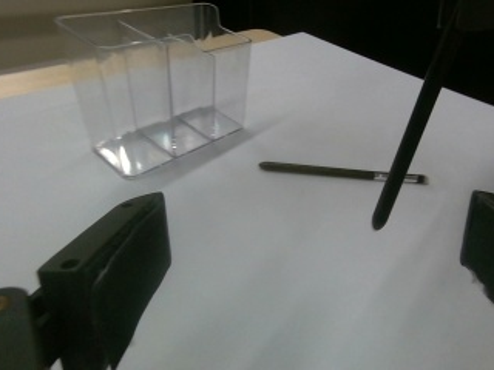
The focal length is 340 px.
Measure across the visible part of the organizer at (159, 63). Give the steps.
Actual size ≈ 13.4 cm
Edges: (80, 101), (249, 54)
Size in the image = √((249 − 80)² + (101 − 54)²) = 175 px
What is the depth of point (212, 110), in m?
0.281
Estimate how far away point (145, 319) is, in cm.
17.5
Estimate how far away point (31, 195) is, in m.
0.228
